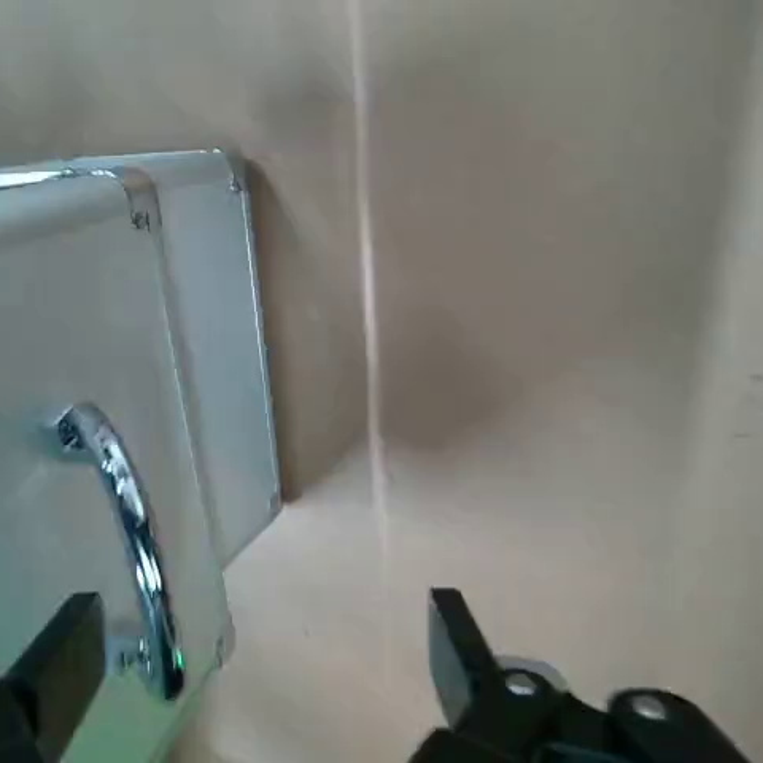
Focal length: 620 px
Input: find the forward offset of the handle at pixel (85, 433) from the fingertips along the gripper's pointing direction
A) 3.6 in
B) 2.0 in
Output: A
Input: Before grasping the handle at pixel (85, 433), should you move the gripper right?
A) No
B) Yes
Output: A
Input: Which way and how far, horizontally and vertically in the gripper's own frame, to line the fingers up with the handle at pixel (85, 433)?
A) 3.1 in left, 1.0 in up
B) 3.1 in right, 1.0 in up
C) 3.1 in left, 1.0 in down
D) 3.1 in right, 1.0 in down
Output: A
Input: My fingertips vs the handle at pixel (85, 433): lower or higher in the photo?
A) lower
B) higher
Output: A
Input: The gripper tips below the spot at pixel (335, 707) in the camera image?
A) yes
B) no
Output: B
